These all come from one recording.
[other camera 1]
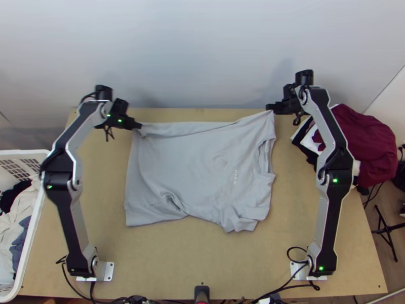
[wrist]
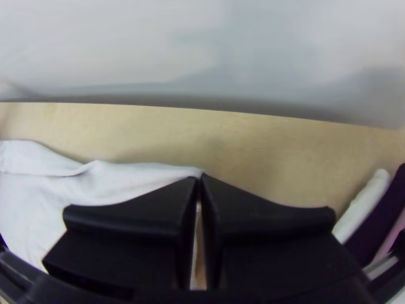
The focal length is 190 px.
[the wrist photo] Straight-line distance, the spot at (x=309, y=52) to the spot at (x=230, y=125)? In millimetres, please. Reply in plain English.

My estimate is 131 mm.

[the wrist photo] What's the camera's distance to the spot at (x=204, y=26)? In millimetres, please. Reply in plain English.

I'd estimate 168 mm.

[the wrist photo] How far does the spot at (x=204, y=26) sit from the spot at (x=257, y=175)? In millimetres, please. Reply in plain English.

Around 165 mm.

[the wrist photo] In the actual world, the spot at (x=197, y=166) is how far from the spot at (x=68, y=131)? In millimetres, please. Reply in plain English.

209 mm

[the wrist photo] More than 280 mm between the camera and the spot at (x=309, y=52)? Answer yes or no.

no

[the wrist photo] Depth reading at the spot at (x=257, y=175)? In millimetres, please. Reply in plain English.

That's 193 mm.

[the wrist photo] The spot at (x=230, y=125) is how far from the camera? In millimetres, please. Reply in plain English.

Looks like 209 mm.

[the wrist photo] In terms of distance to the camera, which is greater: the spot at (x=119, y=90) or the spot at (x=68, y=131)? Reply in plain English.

The spot at (x=119, y=90) is the more distant one.

